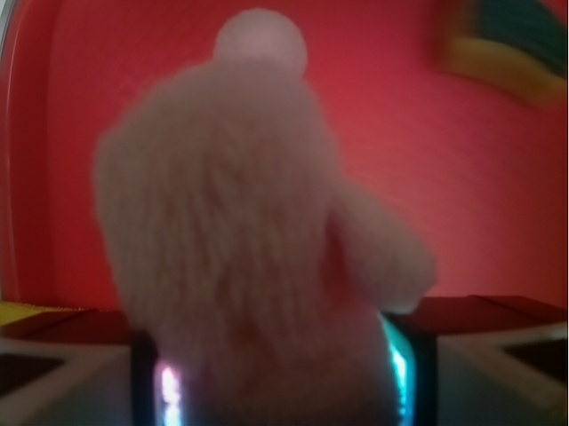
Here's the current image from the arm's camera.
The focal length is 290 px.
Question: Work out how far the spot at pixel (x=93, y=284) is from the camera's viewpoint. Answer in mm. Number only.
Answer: 154

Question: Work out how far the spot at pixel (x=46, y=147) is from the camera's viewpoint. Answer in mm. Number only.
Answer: 151

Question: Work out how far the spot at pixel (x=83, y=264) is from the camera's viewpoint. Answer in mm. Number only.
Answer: 153

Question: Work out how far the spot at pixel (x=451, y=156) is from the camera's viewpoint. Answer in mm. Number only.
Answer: 150

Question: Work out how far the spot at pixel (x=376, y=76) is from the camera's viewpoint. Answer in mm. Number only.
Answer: 149

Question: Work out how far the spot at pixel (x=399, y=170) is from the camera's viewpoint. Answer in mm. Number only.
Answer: 151

